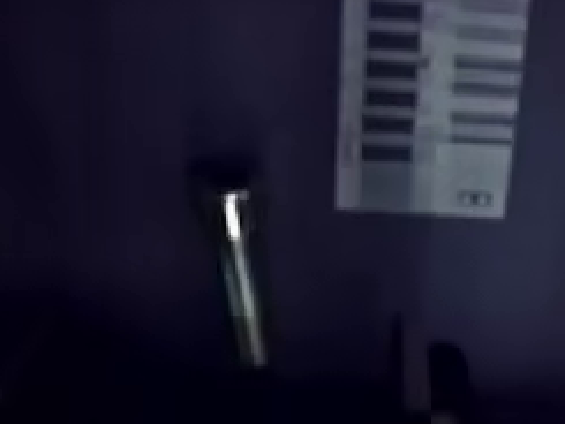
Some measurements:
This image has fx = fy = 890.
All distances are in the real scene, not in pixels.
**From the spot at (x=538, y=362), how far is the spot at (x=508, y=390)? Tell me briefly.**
It comes to 1.1 cm.

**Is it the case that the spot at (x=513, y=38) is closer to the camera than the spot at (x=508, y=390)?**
Yes.

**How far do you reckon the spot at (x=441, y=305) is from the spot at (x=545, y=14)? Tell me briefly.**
They're about 7.0 cm apart.

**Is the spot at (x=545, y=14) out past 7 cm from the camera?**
Yes.

